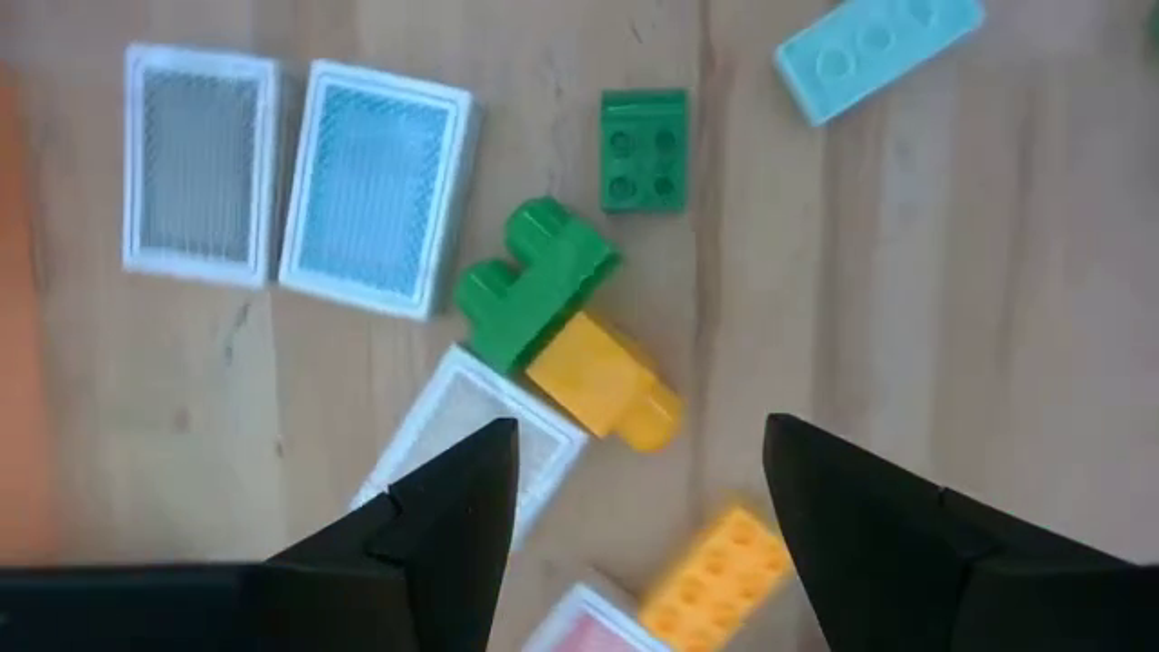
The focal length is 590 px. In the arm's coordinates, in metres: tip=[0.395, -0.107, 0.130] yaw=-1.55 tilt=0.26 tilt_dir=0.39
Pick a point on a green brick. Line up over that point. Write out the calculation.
Green brick: pixel (535, 287)
Going straight down, the gripper lands at: (641, 351)
Gap right in the image ~ -0.040 m
Gap up in the image ~ 0.024 m
Image right, in the arm's axes = (cos(yaw), sin(yaw)) = (cos(-1.55), sin(-1.55)) = (0.021, -1.000)
Image up, in the arm's axes = (-sin(yaw), cos(yaw)) = (1.000, 0.021)
Move = gap right * image right + gap up * image up = -0.040 * (0.021, -1.000) + 0.024 * (1.000, 0.021) = (0.023, 0.041) m
Goal = tip + move = (0.395, -0.107) + (0.023, 0.041) = (0.418, -0.066) m
Length of the move = sqrt(0.023**2 + 0.041**2) = 0.047 m
Already lined up (within 0.02 m)? 0.047 >= 0.02, so no
